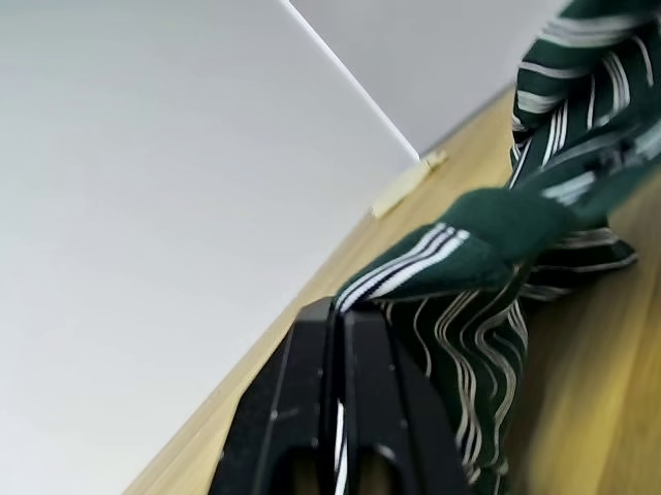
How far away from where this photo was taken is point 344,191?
86.3cm

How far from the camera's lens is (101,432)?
0.569 m

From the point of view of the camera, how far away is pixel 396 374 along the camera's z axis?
2.47 inches

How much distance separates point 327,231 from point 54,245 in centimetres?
56.0

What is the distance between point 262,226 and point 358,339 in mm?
717

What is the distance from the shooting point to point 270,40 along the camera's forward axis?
32.78 inches

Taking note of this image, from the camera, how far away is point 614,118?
5.00 inches

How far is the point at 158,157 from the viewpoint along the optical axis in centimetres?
67.2

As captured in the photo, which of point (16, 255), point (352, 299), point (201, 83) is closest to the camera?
point (352, 299)

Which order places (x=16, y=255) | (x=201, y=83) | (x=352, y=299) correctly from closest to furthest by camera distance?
(x=352, y=299)
(x=16, y=255)
(x=201, y=83)

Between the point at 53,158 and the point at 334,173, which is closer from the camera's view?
the point at 53,158

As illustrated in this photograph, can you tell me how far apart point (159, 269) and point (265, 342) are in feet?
0.872

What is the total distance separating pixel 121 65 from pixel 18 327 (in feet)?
1.832

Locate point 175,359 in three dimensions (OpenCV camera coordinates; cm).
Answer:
(-32.6, 18.6, 63.6)

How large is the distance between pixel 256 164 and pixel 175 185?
7.58 inches

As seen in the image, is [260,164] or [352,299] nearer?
[352,299]

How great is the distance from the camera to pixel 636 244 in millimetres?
176

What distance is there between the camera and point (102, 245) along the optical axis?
60.6 centimetres

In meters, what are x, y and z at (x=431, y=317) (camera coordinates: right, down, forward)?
(0.030, 0.015, 0.098)

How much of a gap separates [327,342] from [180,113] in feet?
2.655

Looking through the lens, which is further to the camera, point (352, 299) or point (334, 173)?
point (334, 173)

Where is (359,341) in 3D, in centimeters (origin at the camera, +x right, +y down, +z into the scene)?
(0.5, 1.7, 7.0)

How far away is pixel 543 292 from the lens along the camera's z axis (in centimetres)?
17.4
